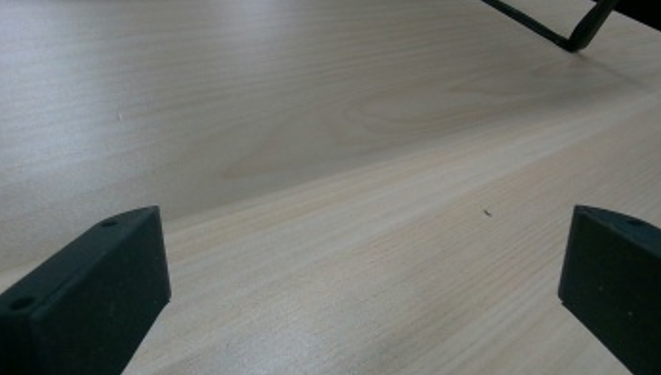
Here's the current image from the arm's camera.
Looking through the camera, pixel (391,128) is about 20.9 centimetres away.
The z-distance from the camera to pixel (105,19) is 22.9 centimetres.
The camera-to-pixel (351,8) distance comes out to 31.3 centimetres.
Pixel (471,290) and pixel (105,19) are 23.4 centimetres apart.
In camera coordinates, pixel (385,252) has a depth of 15.2 centimetres.
